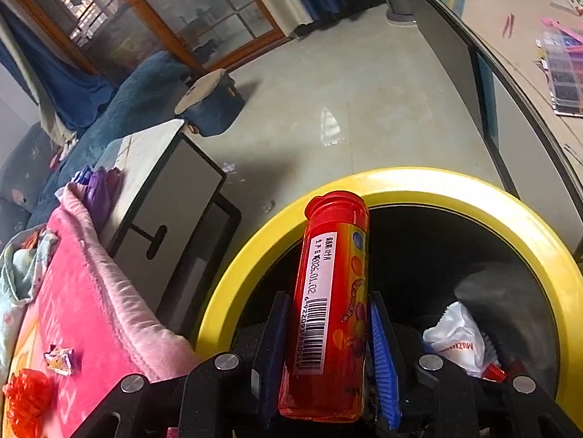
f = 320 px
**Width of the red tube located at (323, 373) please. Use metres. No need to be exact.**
0.03 metres.

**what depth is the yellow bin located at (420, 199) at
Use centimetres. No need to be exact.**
22 centimetres.

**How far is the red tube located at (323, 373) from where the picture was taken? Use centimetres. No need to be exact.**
9 centimetres.

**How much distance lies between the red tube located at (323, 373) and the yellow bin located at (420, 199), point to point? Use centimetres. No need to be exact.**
15 centimetres.

